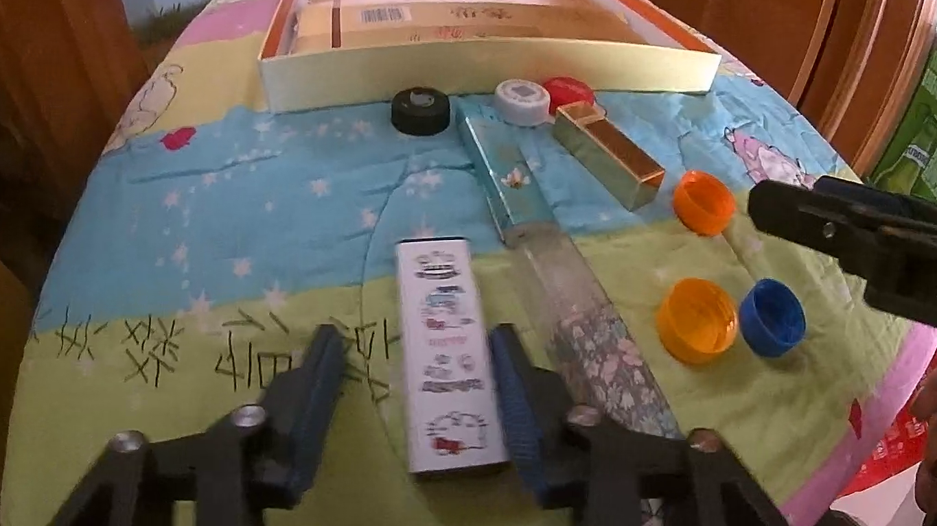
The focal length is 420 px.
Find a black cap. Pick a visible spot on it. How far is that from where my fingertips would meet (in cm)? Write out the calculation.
Where the fingertips would meet: pixel (417, 335), depth ≈ 13.1 cm
Black cap: pixel (420, 110), depth ≈ 19.8 cm
Ahead = object depth - fingertip depth = 19.8 - 13.1 = 6.7 cm
Right of the fingertips ≈ 0.1 cm
Down from the fingertips ≈ -9.0 cm
Distance = √(ahead² + right² + down²) = √(6.7² + 0.1² + (-9.0)²) = 11.2 cm
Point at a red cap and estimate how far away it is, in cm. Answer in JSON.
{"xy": [565, 92], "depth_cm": 21.1}
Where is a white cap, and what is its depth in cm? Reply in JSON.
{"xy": [523, 101], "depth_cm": 20.1}
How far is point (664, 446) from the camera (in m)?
0.066
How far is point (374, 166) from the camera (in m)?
0.185
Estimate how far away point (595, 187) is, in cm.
17.5
